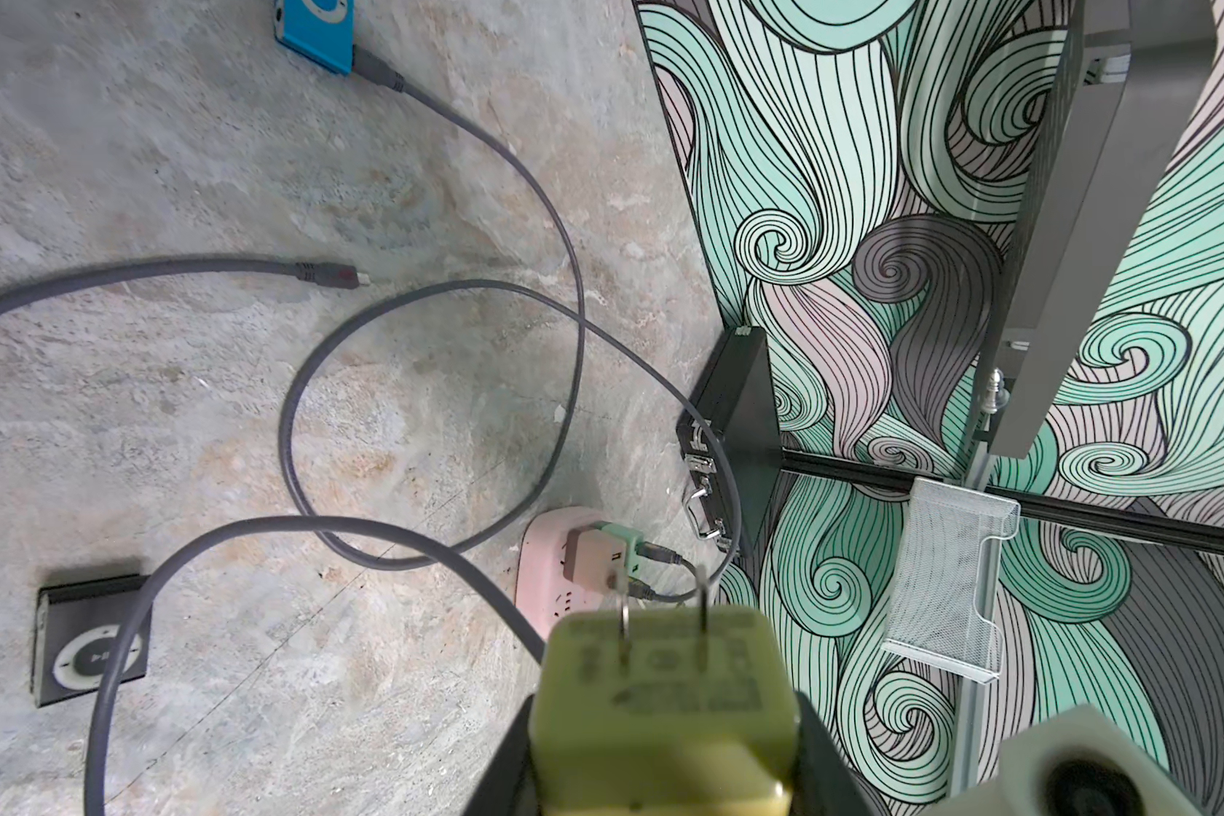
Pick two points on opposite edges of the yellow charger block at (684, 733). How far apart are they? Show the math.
True size ~ 4.1 cm
Edges: (529, 733), (798, 733)
Apparent size = 798 - 529 = 269 px
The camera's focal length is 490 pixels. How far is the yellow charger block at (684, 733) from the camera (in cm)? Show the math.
Distance from the camera = focal length * true size / apparent size = 490 * 4.1 / 269 = 7.5 cm
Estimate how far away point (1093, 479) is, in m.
0.754
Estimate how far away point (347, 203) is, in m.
0.257
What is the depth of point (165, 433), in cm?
20.5
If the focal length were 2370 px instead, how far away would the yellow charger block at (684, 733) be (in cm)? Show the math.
Distance from the camera = focal length * true size / apparent size = 2370 * 4.1 / 269 = 36.1 cm
